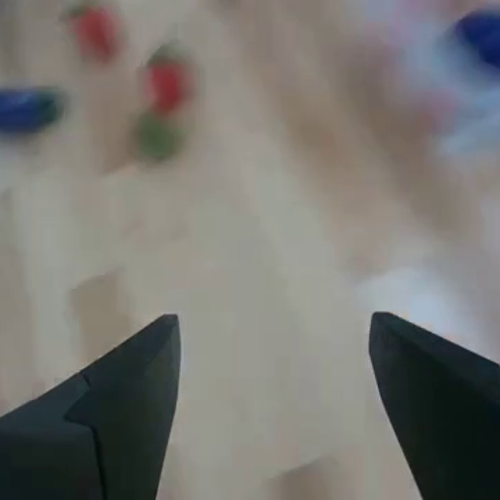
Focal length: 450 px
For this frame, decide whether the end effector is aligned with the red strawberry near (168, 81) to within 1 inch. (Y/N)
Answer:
N
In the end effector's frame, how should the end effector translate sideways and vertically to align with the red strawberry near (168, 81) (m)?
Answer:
0.058 meters left, then 0.057 meters up
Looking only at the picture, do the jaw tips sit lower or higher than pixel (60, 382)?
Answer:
Higher
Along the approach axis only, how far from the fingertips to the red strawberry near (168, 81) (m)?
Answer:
Approx. 0.248 meters
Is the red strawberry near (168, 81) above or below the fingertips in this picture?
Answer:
Above
